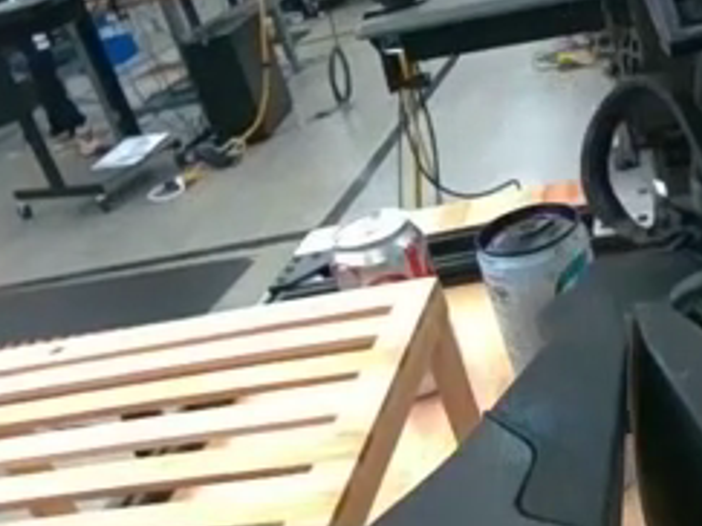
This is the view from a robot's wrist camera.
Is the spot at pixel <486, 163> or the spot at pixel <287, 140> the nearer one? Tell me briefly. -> That would be the spot at pixel <486, 163>.
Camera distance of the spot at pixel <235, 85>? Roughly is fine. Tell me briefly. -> 4.6 m or so.
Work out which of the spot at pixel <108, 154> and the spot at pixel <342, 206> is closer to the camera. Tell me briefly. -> The closer one is the spot at pixel <342, 206>.
